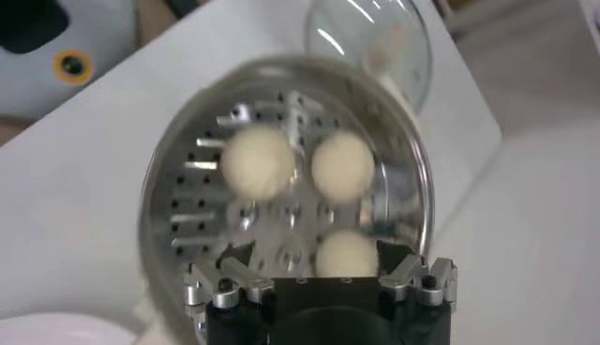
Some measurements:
sensor-to-steamer @ (154,211) distance = 28 cm
sensor-to-spot at (560,300) distance = 43 cm
farther target (the spot at (187,127), the spot at (320,22)) = the spot at (320,22)
camera depth of the spot at (574,243) = 47 cm
lens-to-spot at (41,16) distance = 76 cm
the spot at (82,38) camera depth = 80 cm
